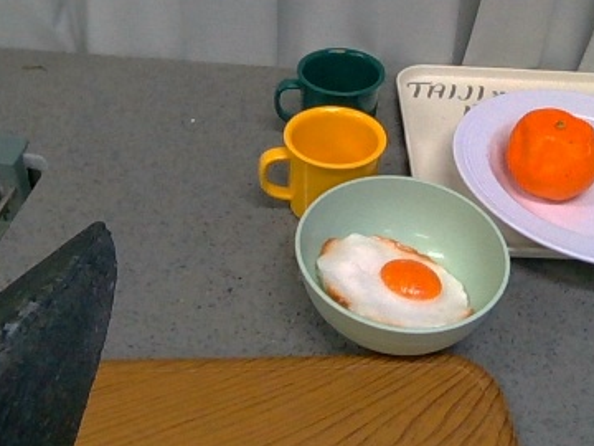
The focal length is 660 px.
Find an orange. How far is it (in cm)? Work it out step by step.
Location: (553, 154)
Opposite edges: (535, 196), (571, 116)
Size in the image = sqrt((571 - 535)^2 + (196 - 116)^2) = 88 px
Physical size ≈ 7.1 cm
Depth = focal length * physical size / size in the image = 660 * 7.1 / 88 = 53.2 cm
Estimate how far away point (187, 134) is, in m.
0.603
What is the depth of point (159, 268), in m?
0.461
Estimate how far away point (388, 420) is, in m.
0.358
